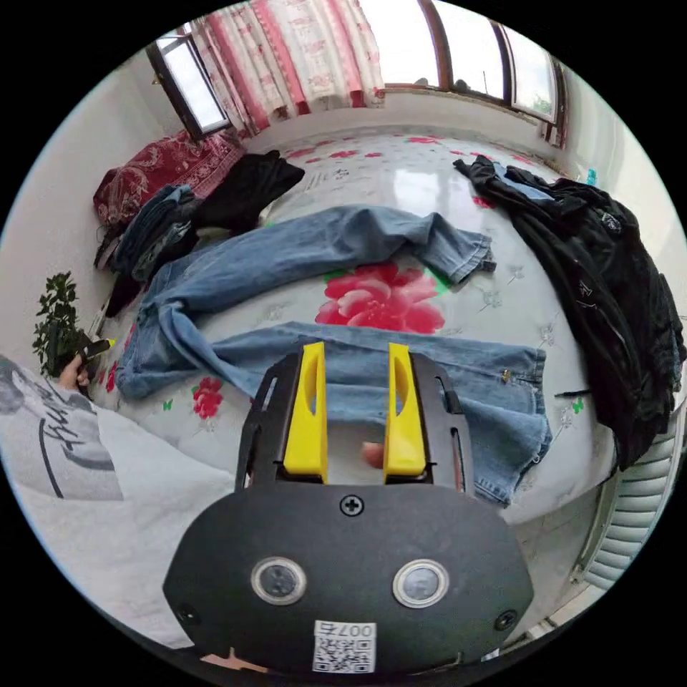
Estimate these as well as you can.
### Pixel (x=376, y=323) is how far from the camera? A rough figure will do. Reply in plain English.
The distance from the camera to pixel (x=376, y=323) comes out to 323mm.

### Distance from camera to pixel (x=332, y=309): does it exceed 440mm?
No.

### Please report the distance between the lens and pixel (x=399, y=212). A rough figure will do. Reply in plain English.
By my estimate, pixel (x=399, y=212) is 352mm from the camera.

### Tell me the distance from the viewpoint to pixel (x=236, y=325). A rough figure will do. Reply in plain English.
Looking through the camera, pixel (x=236, y=325) is about 384mm away.

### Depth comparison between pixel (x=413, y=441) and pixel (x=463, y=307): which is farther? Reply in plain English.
Of pixel (x=413, y=441) and pixel (x=463, y=307), the more remote from the camera is pixel (x=463, y=307).

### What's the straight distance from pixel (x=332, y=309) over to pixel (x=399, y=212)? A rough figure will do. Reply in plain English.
The direct distance between pixel (x=332, y=309) and pixel (x=399, y=212) works out to 255mm.

